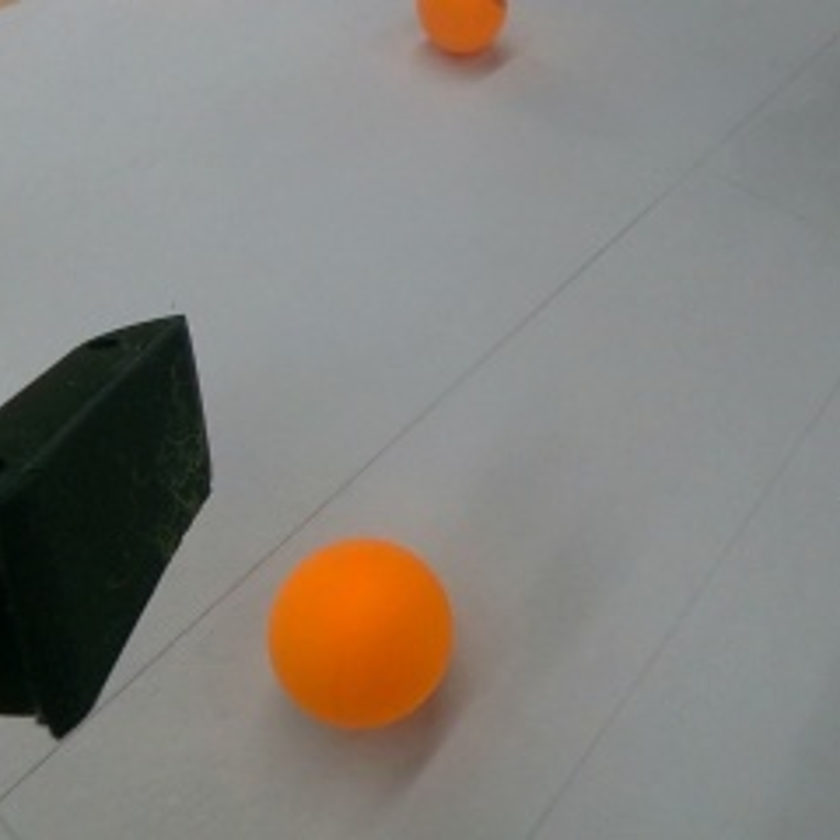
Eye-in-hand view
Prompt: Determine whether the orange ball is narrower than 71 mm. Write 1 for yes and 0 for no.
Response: 1

